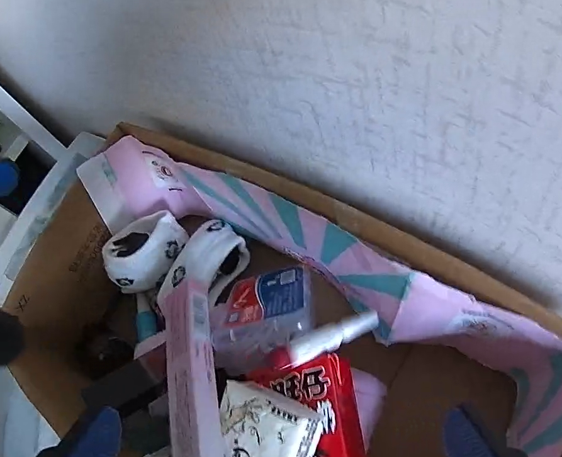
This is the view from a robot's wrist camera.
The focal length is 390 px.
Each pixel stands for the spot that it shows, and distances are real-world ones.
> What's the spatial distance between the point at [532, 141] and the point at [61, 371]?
about 0.279 m
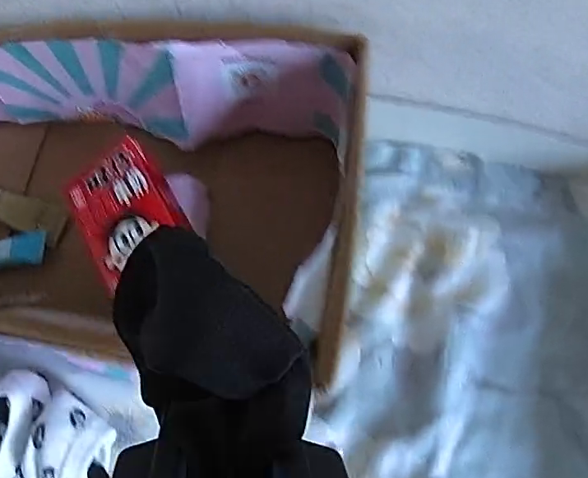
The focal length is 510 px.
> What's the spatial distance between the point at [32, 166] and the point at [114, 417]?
about 0.193 m
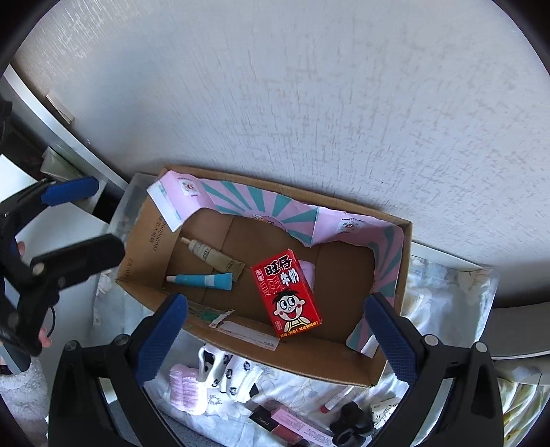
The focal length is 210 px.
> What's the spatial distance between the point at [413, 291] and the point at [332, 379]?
about 0.187 m
